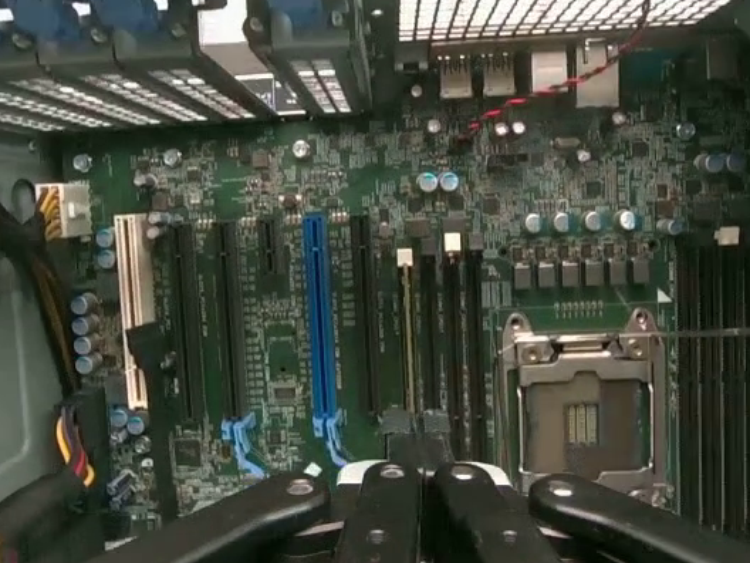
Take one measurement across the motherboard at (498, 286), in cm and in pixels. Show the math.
Actual span: about 30.2 cm
Opposite edges: (72, 304), (743, 276)
Span in pixels = sqrt((743 - 72)^2 + (304 - 276)^2) = 672 px
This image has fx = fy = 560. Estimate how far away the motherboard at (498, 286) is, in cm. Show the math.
Distance from the camera = focal length * actual span / span in pixels = 560 * 30.2 / 672 = 25.2 cm
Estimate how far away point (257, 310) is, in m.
0.257
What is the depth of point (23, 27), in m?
0.134
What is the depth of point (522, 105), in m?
0.248
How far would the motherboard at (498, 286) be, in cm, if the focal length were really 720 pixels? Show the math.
Distance from the camera = focal length * actual span / span in pixels = 720 * 30.2 / 672 = 32.4 cm
